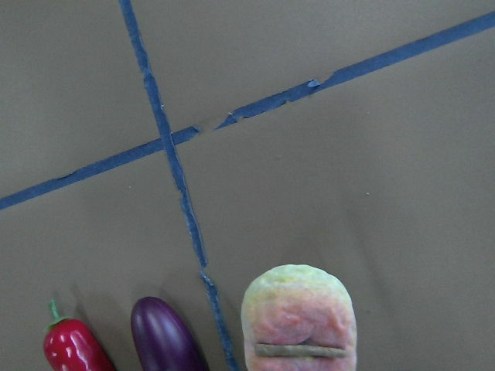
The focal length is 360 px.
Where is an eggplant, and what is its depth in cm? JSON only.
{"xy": [165, 345], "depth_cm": 25.4}
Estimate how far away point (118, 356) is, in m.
0.30
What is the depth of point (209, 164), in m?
0.28
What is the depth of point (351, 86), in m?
0.26
